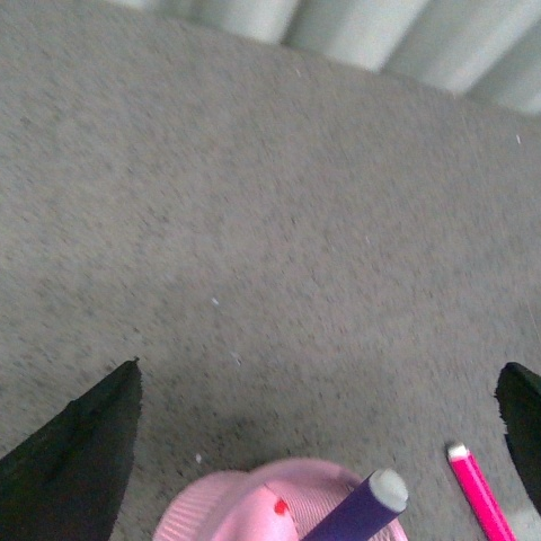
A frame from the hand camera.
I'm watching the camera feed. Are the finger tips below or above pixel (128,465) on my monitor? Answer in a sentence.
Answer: The finger tips appear above pixel (128,465) in the photo.
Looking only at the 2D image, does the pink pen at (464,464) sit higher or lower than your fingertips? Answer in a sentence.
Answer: In the 2D image, the pink pen at (464,464) appears lower than the fingertips.
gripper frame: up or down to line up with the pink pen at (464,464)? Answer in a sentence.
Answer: In the end effector's frame, the vertical direction toward the pink pen at (464,464) is down.
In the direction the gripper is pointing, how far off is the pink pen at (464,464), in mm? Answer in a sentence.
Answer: The approach depth from the fingertips to the pink pen at (464,464) is about 125 mm.
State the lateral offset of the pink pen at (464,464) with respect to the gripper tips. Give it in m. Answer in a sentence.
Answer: Laterally, the pink pen at (464,464) lies away from the gripper tips by 0.12 m right.
